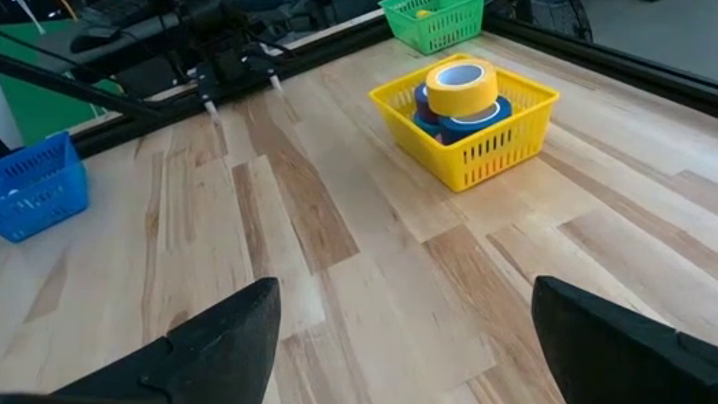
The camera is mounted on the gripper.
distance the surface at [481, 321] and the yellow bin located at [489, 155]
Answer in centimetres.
Approx. 14.6 cm.
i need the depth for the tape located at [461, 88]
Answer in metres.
Approx. 0.363 m.
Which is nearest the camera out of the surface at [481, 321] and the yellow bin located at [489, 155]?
The surface at [481, 321].
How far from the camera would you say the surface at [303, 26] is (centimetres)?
Approx. 347.5 cm.
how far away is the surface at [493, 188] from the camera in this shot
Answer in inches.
Approx. 14.6 in.
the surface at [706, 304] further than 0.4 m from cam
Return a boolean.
False
